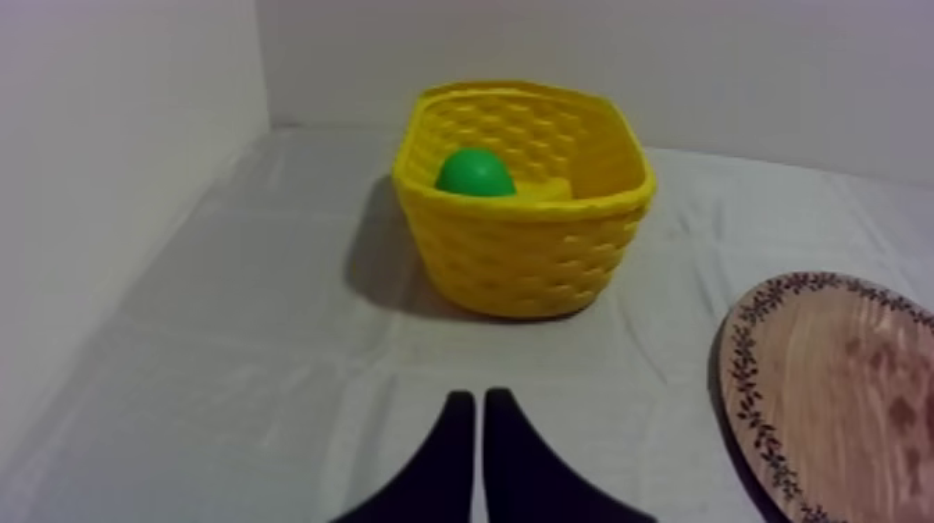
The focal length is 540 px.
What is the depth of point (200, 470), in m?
0.282
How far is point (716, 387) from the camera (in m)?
0.334
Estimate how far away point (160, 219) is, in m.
0.472
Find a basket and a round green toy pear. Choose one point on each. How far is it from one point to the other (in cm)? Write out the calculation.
Basket: pixel (523, 251), depth ≈ 33.1 cm
Round green toy pear: pixel (474, 173), depth ≈ 43.0 cm
Offset in the image plane ≈ 7.1 cm
Depth offset = 43.0 - 33.1 = 9.9 cm
Total distance = sqrt(offset in the image plane^2 + depth offset^2) = sqrt(7.1^2 + 9.9^2) = 12.2 cm
